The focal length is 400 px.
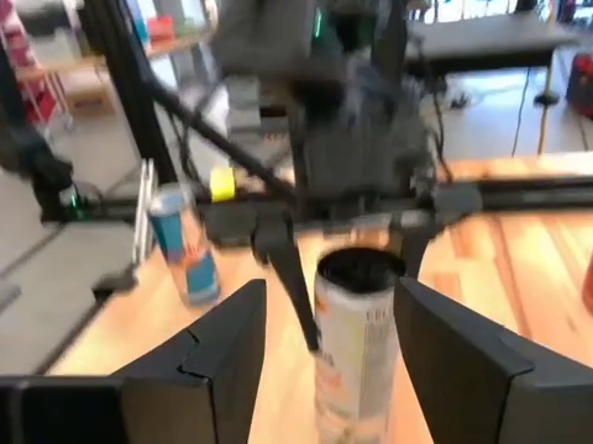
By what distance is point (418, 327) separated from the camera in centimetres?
8.9

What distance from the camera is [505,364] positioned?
0.06 meters

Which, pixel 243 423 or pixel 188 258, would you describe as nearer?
pixel 243 423

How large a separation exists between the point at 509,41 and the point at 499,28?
18.2 cm

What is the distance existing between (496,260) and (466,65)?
0.56 m

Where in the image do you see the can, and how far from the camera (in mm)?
(356, 333), 230 mm

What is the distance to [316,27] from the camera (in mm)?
208

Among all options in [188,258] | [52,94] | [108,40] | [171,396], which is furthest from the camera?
[52,94]

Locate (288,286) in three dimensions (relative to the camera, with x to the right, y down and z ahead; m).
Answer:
(-0.005, 0.042, 0.259)

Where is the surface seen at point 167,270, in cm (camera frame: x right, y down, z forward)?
(-17.8, 6.8, 55.0)

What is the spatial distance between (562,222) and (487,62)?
1.570ft

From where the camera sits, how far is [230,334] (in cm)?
7.1

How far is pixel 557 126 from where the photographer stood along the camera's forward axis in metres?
2.88

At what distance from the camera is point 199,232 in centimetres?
44.1

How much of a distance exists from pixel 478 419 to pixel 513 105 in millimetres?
3884

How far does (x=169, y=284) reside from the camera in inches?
20.52

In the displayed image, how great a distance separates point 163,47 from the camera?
2109 mm

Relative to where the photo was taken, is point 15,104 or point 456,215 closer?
point 456,215
